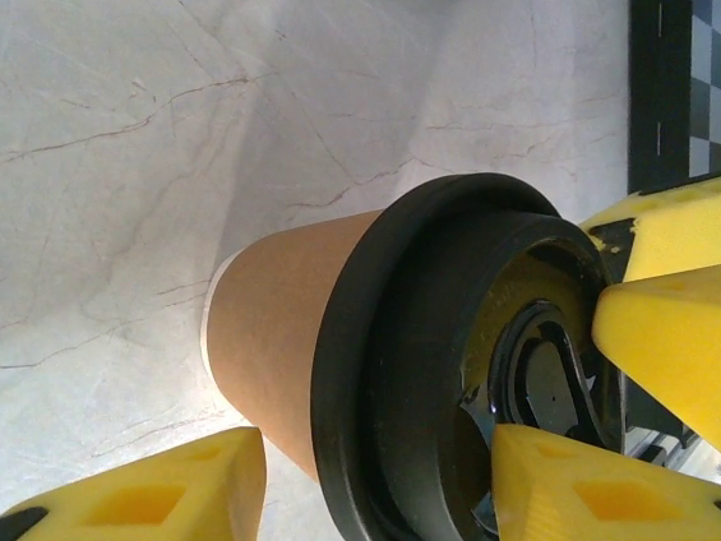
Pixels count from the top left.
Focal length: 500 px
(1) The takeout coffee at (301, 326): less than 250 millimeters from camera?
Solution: Yes
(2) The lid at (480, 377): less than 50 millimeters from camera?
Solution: No
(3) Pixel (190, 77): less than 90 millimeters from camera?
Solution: No
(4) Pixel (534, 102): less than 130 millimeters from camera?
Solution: No
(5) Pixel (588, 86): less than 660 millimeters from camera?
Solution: Yes
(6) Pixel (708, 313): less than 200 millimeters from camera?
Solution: Yes
